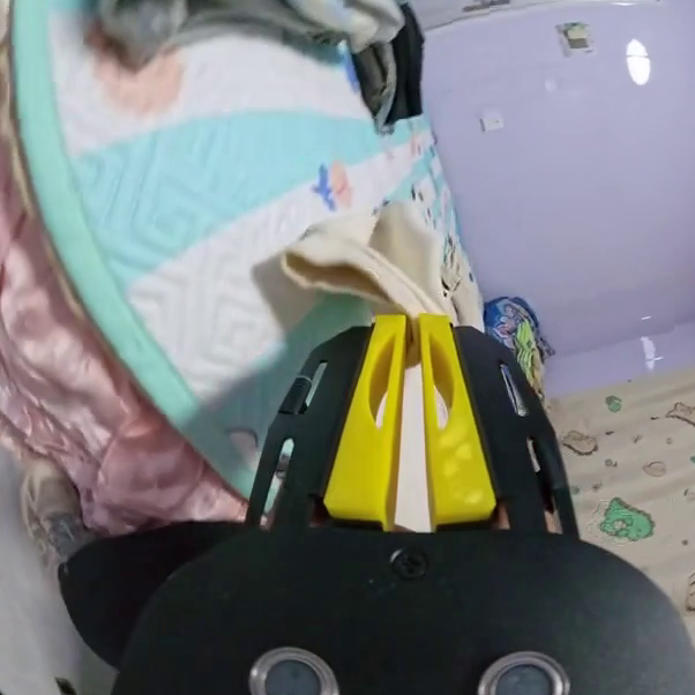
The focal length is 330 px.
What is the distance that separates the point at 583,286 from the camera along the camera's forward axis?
6.526ft

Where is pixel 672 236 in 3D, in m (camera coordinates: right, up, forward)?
(2.351, 0.785, 1.474)

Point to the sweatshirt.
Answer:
(371, 263)

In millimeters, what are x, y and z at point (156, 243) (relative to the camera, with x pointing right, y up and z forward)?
(-121, 60, 180)

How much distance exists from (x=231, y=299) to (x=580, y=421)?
2392mm

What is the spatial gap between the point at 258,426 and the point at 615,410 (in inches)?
96.04

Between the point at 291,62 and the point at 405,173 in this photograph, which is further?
the point at 405,173

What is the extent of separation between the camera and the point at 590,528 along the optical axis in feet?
4.33

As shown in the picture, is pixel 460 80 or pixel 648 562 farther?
pixel 460 80

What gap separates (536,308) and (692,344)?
1457mm

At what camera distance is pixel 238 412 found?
24.1cm

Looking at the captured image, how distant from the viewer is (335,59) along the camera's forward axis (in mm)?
440

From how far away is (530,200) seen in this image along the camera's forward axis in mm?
1754

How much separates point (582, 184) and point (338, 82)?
199.7cm

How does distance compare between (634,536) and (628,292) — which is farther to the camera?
(628,292)

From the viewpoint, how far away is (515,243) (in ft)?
6.45

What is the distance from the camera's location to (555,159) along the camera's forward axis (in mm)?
1539

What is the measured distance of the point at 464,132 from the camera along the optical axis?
1634 mm
